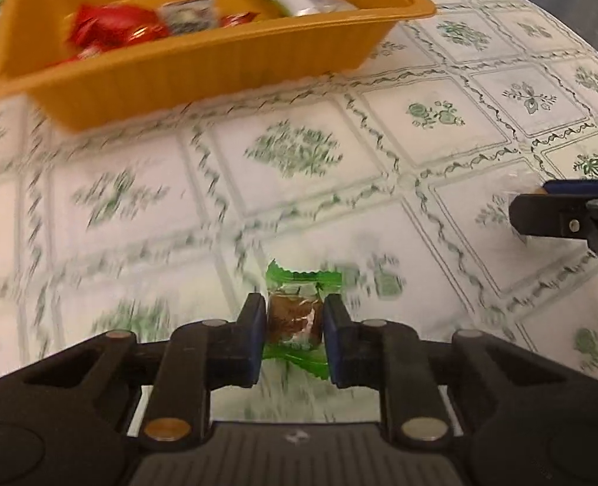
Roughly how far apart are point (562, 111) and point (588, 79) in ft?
0.274

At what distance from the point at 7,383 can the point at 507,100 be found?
1.099ft

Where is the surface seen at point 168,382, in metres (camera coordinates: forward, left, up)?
(0.076, 0.024, -0.026)

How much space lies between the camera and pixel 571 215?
15.9 cm

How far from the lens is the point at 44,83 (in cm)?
17.8

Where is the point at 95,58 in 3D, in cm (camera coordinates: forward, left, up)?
(18.7, 10.1, 8.9)

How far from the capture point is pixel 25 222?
20.6 centimetres

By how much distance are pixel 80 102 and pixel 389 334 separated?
21.2cm

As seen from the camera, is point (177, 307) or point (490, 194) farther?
point (490, 194)

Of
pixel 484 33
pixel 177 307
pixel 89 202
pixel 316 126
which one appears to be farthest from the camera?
pixel 484 33

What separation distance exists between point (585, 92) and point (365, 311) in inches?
11.72

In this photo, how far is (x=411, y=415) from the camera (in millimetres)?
67

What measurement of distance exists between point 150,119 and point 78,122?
4.6cm

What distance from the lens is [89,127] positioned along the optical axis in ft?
0.805

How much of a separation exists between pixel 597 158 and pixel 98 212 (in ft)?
1.089

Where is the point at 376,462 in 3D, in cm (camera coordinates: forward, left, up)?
(5.7, -1.1, -3.2)

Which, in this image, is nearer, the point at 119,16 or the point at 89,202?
the point at 89,202

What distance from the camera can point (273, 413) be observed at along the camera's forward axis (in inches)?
6.61

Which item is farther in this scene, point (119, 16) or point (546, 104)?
point (546, 104)

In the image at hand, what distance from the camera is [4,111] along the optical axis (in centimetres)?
25.0

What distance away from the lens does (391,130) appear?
260 mm

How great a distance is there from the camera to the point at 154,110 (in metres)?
0.257

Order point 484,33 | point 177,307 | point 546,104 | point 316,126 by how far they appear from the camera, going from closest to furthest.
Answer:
point 177,307
point 316,126
point 546,104
point 484,33
